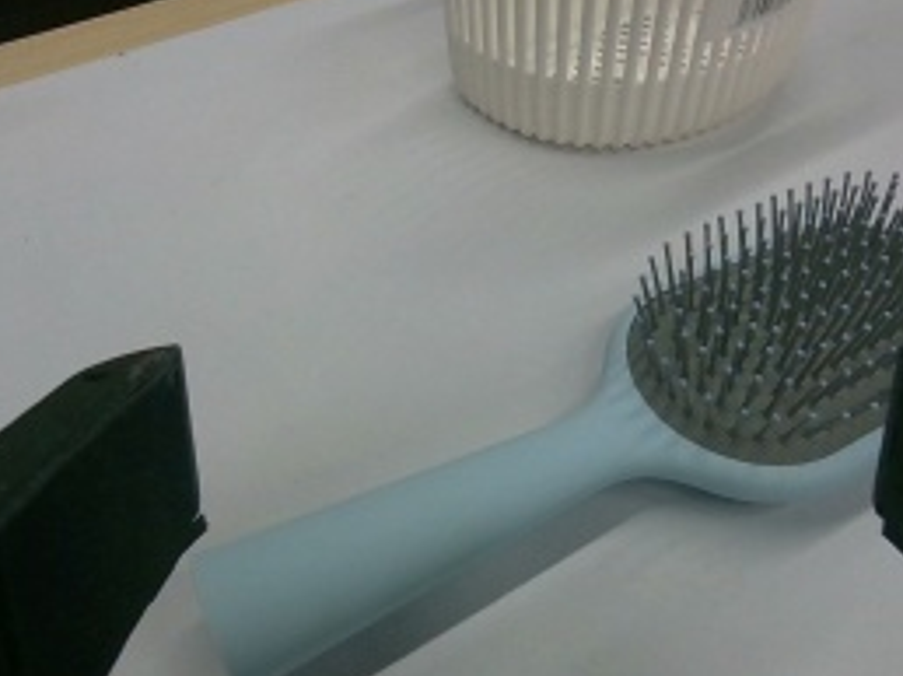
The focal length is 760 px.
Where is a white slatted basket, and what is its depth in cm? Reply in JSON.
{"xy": [628, 22], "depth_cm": 24.1}
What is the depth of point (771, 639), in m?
0.173
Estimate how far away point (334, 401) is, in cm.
22.0
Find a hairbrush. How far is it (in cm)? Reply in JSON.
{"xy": [645, 443], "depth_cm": 18.9}
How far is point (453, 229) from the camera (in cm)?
27.2
